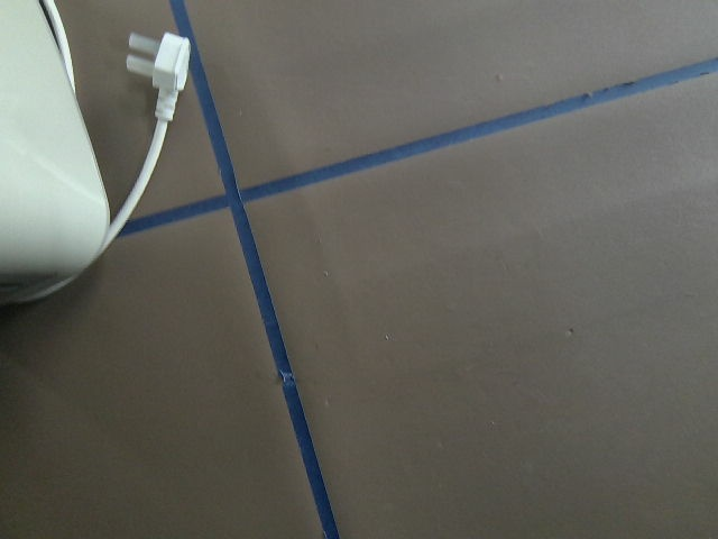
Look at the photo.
Compute the depth of the spot at (447,134) in camera coordinates.
Answer: Roughly 37.4 centimetres.
How far is it from the spot at (211,373) over to the spot at (606,378)?
Answer: Around 28.3 centimetres.
From the camera, how far is the spot at (517,510)?
Answer: I'd estimate 37.5 centimetres.
Tell me the distance between the spot at (604,108) and the spot at (358,302).
Answer: That's roughly 22.7 centimetres.
In the actual world, the spot at (517,510) is how far from the spot at (447,134)?
Answer: I'd say 27.5 centimetres.
Work out how far the spot at (358,302) is from the camera's viewpoint.
Answer: Looks like 37.2 centimetres.
Report the depth value at the spot at (606,378).
Answer: That's 37.7 centimetres.
Check whether the distance from the camera to the spot at (211,373) is below 70 centimetres.
Answer: yes
